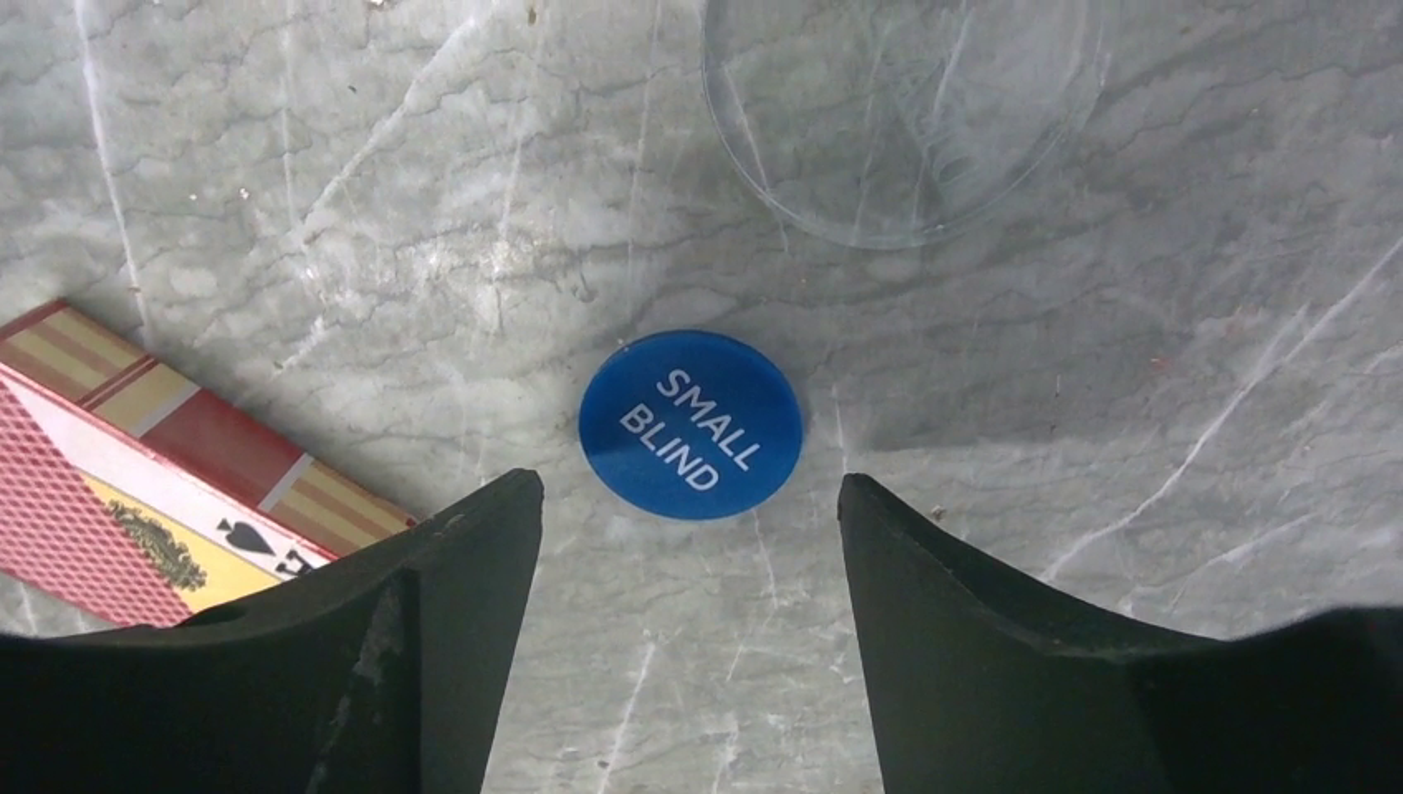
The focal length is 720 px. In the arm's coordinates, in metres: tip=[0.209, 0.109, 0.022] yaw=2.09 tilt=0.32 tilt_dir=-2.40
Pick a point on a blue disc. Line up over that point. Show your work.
Blue disc: at (689, 412)
Going straight down, the gripper lands at: (693, 447)
Error right in the image ~ 0.000 m
Error up in the image ~ 0.009 m
Image right, in the arm's axes = (cos(yaw), sin(yaw)) = (cos(2.09), sin(2.09)) = (-0.496, 0.868)
Image up, in the arm's axes = (-sin(yaw), cos(yaw)) = (-0.868, -0.496)
Move = error right * image right + error up * image up = 0.000 * (-0.496, 0.868) + 0.009 * (-0.868, -0.496) = (-0.008, -0.004) m
Goal = tip + move = (0.209, 0.109) + (-0.008, -0.004) = (0.201, 0.105) m
Distance to move = sqrt((-0.008)**2 + (-0.004)**2) = 0.009 m
Lined up before moving (within 0.02 m)? 0.009 < 0.02, so yes
